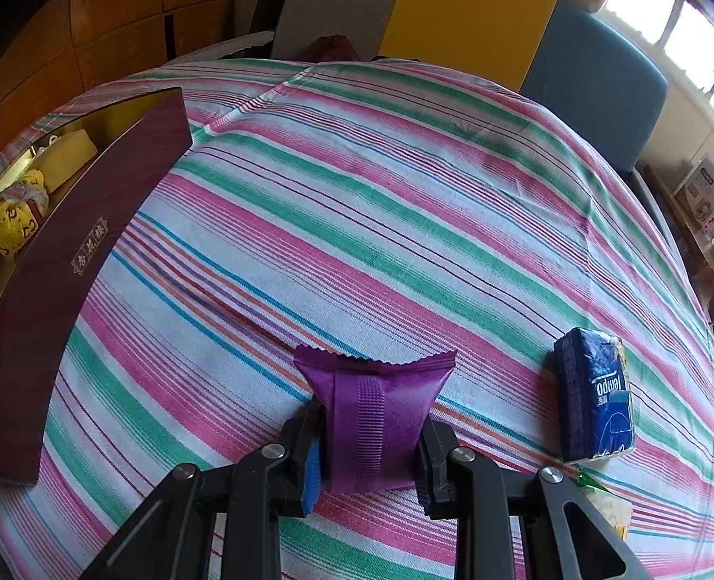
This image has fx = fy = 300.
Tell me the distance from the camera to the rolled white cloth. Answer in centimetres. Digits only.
Not in the image.
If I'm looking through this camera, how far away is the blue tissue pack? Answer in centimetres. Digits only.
10.6
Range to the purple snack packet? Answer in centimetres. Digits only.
8.4
